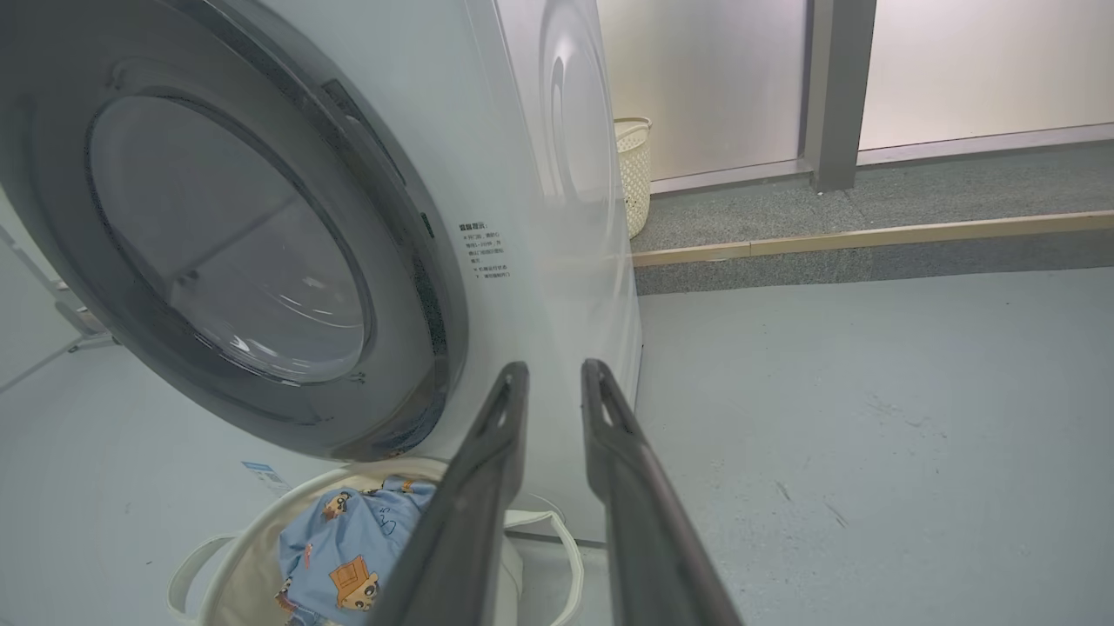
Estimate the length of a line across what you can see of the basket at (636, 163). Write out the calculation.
Physical span ≈ 25.6 cm
Opposite edges: (632, 117), (642, 226)
Span in the image = sqrt((642 - 632)^2 + (226 - 117)^2) = 109 px
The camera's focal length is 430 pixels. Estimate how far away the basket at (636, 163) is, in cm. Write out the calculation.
Distance from the camera = focal length * physical span / span in the image = 430 * 25.6 / 109 = 101.0 cm
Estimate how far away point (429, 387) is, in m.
0.389
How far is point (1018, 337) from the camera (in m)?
0.716
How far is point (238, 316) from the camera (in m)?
0.508
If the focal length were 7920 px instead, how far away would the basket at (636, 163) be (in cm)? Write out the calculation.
Distance from the camera = focal length * physical span / span in the image = 7920 * 25.6 / 109 = 1860.1 cm
